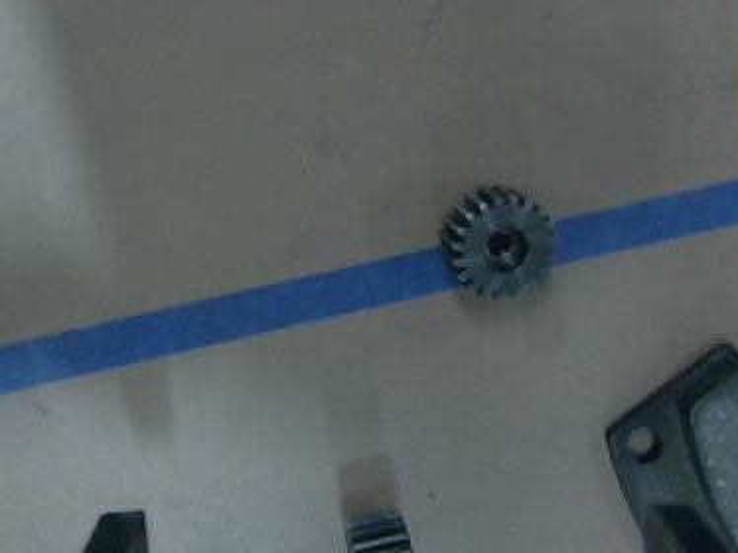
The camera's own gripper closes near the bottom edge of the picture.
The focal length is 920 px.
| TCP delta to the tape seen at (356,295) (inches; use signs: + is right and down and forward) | (-0.2, -1.4, +1.3) |
